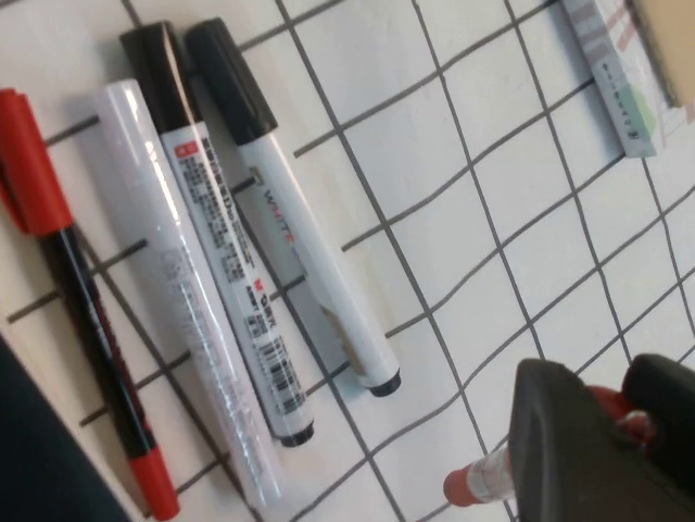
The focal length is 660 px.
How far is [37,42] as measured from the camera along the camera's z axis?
0.712 feet

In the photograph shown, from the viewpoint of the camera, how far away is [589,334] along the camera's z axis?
33.3 centimetres

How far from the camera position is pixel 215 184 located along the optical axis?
0.227m

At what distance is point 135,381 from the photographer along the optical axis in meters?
0.236

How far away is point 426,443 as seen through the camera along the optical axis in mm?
295

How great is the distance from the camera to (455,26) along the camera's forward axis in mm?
283

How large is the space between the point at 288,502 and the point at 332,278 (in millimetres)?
92

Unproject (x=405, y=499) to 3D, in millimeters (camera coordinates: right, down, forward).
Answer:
(25, 102, 292)

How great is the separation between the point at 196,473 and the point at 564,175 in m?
0.211

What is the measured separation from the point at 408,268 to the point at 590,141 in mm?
116

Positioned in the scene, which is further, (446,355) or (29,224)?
(446,355)

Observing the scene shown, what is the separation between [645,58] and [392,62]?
0.128 meters

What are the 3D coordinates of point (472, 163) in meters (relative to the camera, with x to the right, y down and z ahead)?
(0.055, -0.046, 0.292)

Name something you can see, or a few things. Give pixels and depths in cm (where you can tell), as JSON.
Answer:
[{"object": "thin red pen", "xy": [98, 326], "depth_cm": 21.7}, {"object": "red-and-white marker", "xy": [478, 482]}]

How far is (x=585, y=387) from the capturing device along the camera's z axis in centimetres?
10.3

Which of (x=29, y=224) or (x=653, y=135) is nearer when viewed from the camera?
(x=29, y=224)

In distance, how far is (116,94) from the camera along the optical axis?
0.705 feet
